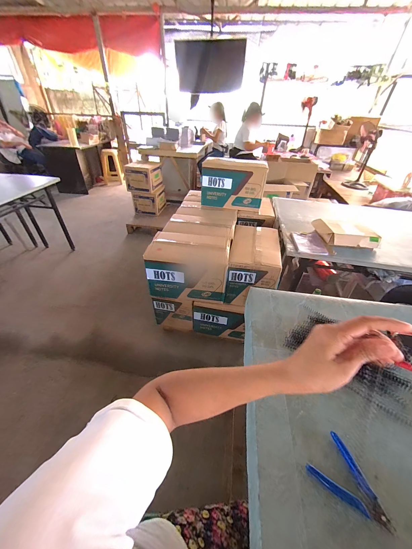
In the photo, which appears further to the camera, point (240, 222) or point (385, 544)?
point (240, 222)

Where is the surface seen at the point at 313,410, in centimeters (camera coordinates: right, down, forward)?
(22.2, 28.1, 43.2)

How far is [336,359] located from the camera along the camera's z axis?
0.220m

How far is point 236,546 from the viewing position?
0.395 metres

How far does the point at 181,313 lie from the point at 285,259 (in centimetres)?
89.9

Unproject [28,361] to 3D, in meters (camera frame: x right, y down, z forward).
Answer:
(-1.267, 0.622, 1.493)

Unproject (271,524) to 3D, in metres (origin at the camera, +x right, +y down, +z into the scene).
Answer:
(0.099, 0.375, 0.314)

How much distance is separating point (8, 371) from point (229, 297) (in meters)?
1.610

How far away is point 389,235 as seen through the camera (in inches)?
57.80

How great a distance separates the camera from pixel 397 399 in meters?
0.452

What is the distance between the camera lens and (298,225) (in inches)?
53.51

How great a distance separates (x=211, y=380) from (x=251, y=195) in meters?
1.447

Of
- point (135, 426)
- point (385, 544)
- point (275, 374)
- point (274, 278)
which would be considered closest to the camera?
point (135, 426)

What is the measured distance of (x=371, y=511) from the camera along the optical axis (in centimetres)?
32.3

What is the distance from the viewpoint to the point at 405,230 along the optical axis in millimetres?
1623

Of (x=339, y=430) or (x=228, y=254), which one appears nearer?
(x=339, y=430)

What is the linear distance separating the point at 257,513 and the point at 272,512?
2.3 cm

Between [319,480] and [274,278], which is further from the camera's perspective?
[274,278]

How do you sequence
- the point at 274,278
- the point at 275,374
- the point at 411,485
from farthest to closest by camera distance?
the point at 274,278 > the point at 411,485 > the point at 275,374

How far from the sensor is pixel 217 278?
110.4 centimetres

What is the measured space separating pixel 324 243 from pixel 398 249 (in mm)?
518

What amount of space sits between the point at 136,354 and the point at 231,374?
1345 millimetres

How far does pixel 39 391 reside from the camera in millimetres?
1474
